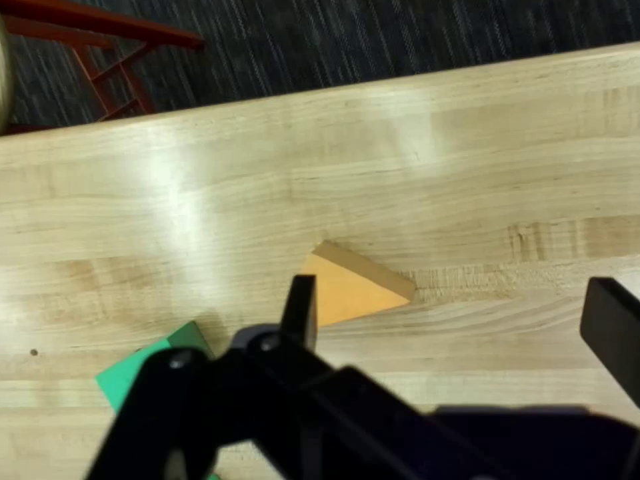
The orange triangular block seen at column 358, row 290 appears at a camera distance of 12.4 in.
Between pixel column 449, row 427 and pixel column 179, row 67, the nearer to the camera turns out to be pixel column 449, row 427.
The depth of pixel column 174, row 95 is 54.4 in.
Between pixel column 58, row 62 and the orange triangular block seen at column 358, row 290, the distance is 58.1 in.
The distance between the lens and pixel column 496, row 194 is 12.4 in.
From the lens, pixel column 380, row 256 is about 13.7 in away.
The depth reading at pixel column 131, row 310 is 16.3 in.
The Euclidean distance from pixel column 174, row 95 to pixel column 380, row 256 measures 47.1 in.
